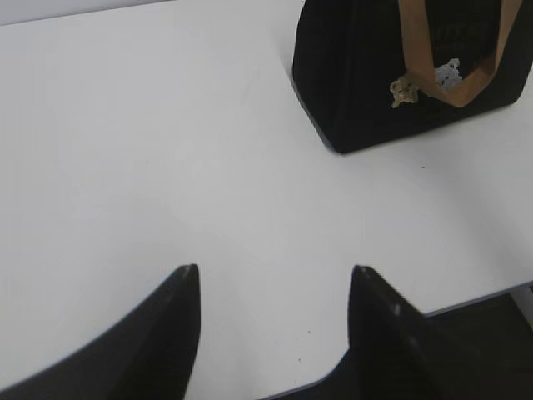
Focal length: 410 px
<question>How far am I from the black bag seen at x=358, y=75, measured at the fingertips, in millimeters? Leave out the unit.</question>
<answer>288</answer>
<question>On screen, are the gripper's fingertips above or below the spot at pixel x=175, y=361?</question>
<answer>above</answer>
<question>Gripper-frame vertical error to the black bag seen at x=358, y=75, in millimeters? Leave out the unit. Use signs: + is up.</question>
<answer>39</answer>
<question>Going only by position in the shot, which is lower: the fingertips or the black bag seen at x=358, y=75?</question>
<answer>the fingertips</answer>
